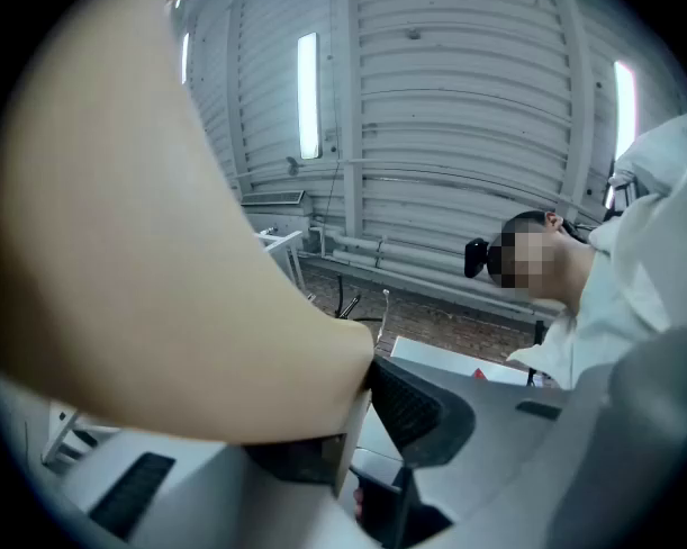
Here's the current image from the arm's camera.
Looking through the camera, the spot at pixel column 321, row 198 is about one hundred ninety-nine centimetres away.
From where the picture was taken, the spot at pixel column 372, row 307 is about one hundred forty-seven centimetres away.
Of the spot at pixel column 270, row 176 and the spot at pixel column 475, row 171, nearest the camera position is the spot at pixel column 475, row 171.
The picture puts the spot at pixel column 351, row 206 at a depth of one hundred sixty-four centimetres.
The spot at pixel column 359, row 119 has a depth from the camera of one hundred twenty-five centimetres.
